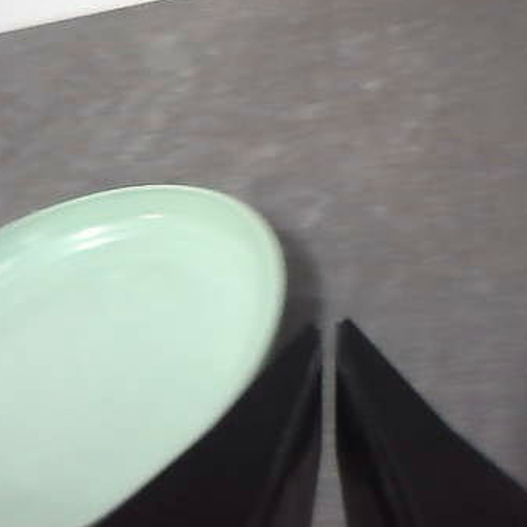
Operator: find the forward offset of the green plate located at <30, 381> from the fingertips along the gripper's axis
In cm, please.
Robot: Estimated 14.6 cm.
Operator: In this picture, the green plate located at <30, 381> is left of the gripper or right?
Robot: I'm going with left.
